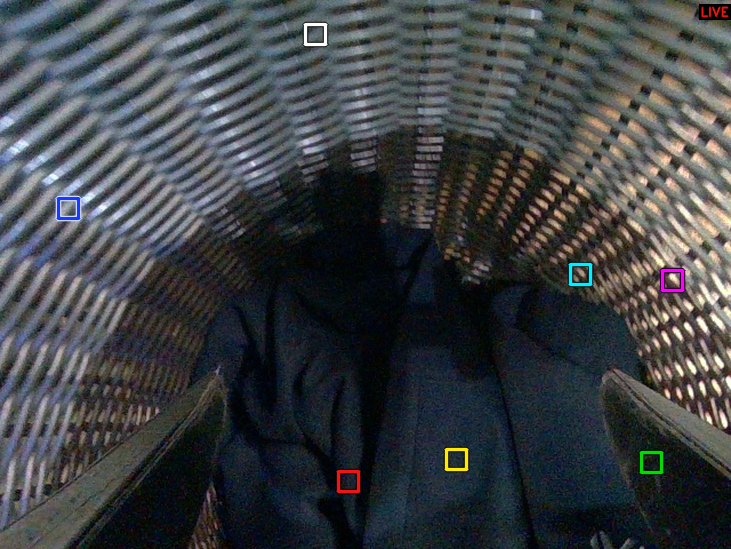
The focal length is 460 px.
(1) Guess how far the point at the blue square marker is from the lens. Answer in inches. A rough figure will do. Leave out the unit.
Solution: 8
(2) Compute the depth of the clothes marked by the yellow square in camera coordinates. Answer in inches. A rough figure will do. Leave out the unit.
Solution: 10
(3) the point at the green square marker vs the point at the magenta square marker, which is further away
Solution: point at the magenta square marker
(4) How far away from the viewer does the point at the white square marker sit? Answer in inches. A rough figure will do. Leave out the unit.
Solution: 8
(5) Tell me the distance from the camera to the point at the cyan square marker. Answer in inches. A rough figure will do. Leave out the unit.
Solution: 12
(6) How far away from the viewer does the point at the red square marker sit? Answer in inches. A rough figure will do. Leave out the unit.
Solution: 11
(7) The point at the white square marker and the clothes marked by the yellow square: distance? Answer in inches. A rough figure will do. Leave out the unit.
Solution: 9
